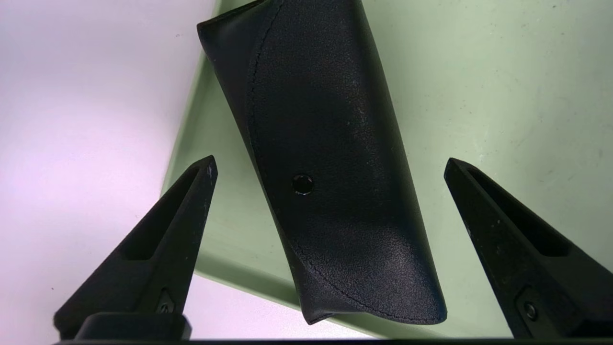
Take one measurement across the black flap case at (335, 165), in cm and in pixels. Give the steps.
Physical size ≈ 6.4 cm
Edges: (262, 189), (402, 144)
Apparent size = √((402 - 262)² + (189 - 144)²) = 147 px
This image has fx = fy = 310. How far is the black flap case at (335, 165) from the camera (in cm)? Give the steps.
Depth = focal length · physical size / apparent size = 310 · 6.4 / 147 = 13.5 cm
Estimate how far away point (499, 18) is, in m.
0.15
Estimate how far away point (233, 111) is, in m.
0.14
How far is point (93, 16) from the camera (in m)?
0.16
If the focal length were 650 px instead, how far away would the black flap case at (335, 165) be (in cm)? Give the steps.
Depth = focal length · physical size / apparent size = 650 · 6.4 / 147 = 28.3 cm
